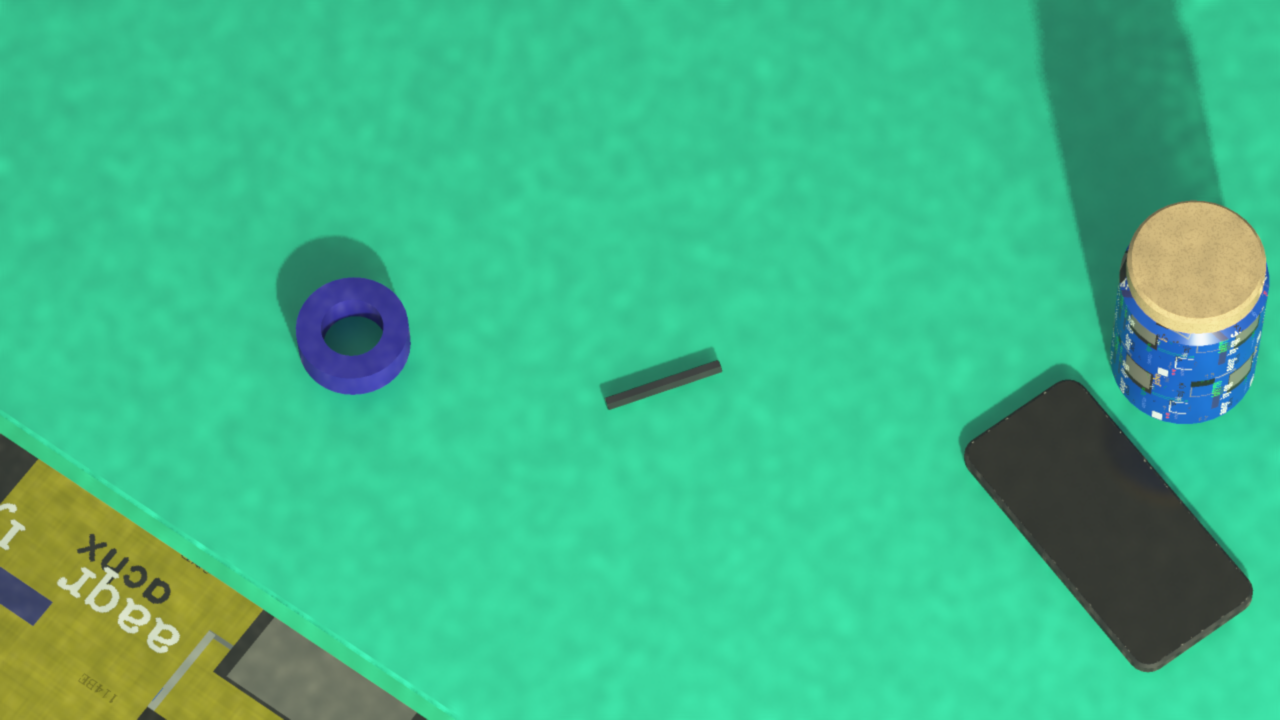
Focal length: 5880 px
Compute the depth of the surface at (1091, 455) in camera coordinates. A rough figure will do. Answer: Estimated at 3.0 metres.
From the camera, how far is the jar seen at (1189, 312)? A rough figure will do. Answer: Looks like 2.9 metres.
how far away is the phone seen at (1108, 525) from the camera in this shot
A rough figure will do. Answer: The depth is 2.9 metres.
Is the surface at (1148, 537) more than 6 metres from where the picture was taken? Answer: no
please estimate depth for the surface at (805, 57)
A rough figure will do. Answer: About 3.1 metres.
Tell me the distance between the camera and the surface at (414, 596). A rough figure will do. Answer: The surface at (414, 596) sits about 2.9 metres away.
